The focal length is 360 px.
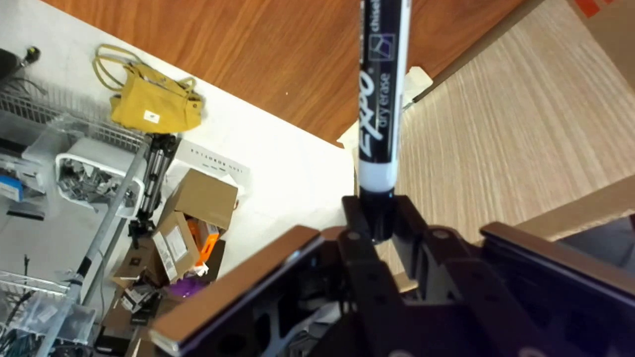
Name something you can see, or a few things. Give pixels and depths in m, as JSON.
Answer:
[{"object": "marker", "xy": [379, 108], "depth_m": 0.134}]

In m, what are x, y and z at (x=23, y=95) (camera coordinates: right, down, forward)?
(-1.034, -0.296, 1.280)

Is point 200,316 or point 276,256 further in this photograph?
point 276,256

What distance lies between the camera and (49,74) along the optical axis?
4.163ft

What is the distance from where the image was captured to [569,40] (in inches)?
8.46

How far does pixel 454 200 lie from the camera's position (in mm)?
250

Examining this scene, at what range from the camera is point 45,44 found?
117.7 cm

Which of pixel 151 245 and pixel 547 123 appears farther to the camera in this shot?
pixel 151 245

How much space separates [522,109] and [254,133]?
1.235 m

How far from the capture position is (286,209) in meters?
1.813

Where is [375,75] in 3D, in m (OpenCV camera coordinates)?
(0.020, -0.037, 0.129)

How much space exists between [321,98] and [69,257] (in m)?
1.953

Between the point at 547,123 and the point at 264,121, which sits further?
the point at 264,121

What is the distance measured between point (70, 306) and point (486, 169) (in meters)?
1.168

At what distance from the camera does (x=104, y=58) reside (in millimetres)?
1200

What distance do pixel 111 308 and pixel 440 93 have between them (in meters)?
2.533

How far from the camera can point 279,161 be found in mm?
1521

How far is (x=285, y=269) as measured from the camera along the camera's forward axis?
4.08 inches
